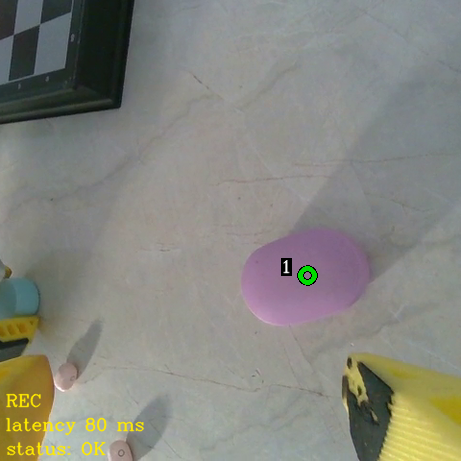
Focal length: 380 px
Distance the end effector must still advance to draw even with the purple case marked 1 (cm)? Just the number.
7.7
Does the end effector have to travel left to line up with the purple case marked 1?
nope
